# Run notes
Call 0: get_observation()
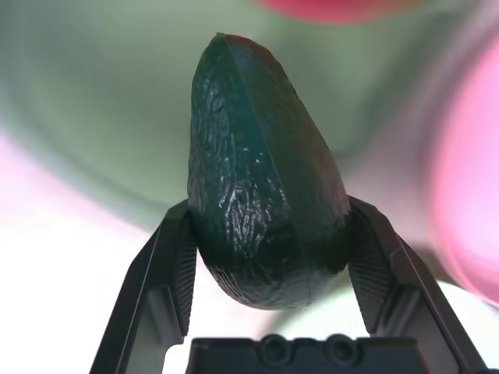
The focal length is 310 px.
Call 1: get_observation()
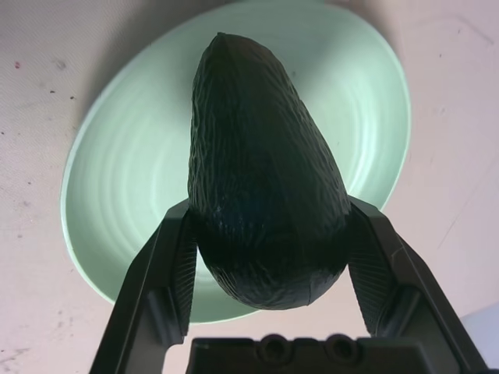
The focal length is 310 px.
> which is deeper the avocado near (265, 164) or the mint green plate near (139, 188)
The mint green plate.
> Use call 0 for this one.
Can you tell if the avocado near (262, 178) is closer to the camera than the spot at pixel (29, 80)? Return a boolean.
True
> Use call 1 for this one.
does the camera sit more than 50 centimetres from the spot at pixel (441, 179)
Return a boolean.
False
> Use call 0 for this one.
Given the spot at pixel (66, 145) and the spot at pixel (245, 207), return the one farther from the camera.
The spot at pixel (66, 145).
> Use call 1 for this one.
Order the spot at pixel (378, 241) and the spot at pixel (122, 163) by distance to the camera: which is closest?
The spot at pixel (378, 241).
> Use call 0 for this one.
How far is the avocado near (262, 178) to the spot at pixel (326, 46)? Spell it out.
Eleven centimetres.
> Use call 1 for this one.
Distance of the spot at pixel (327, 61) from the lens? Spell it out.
Sixteen centimetres.
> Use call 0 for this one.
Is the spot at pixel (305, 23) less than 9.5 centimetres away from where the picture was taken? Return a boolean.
False
